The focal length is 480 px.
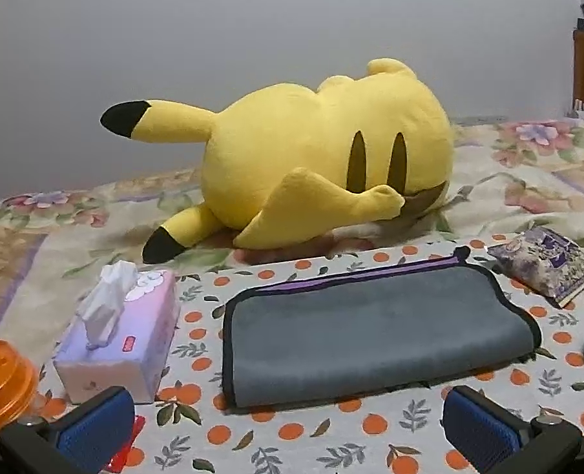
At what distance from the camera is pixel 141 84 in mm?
1595

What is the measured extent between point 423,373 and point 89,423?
34.5 cm

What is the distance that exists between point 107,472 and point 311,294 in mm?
289

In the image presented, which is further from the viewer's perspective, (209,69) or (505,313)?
(209,69)

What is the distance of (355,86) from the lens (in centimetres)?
69.9

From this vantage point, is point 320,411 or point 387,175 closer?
point 320,411

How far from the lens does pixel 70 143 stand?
1.651 metres

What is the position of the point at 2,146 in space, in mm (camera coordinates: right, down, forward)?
(-1121, -376, 1611)

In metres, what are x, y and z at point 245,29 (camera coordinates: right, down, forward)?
(-0.161, -0.724, 1.559)

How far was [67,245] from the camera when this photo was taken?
2.502 feet

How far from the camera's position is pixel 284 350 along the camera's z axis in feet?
1.449

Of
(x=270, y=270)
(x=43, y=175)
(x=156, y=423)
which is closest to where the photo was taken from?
(x=156, y=423)

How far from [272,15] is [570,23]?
1.214 metres

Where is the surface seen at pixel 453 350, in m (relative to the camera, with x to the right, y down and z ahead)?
(0.146, 0.101, 0.410)

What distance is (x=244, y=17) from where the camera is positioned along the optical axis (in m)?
1.540

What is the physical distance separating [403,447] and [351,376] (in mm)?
80

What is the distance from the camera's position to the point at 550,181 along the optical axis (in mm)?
827

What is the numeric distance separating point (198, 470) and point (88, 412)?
26.9 centimetres

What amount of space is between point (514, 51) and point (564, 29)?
274mm

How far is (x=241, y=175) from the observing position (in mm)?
644

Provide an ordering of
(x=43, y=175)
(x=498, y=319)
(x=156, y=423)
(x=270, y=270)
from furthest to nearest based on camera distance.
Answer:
(x=43, y=175) → (x=270, y=270) → (x=498, y=319) → (x=156, y=423)

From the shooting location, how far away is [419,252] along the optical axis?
0.611 metres

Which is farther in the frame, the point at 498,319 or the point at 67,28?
the point at 67,28
